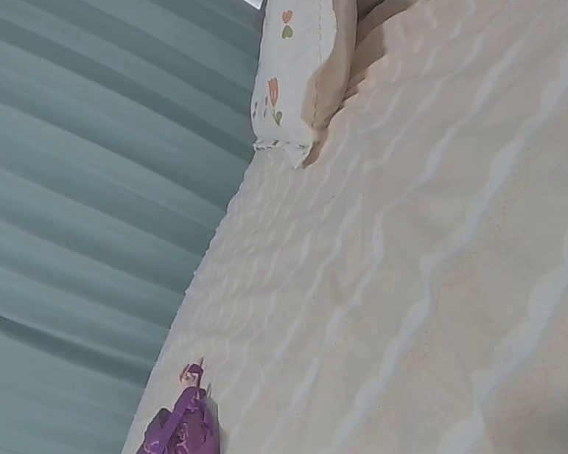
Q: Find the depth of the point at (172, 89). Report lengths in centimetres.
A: approx. 152.2 cm
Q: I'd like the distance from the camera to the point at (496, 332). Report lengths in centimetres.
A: approx. 14.8 cm
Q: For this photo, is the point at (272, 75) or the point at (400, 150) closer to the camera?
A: the point at (400, 150)
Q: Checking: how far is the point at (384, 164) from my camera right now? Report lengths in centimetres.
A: approx. 34.7 cm
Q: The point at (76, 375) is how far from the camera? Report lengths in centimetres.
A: approx. 170.8 cm
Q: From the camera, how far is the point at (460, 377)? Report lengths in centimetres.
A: approx. 15.4 cm
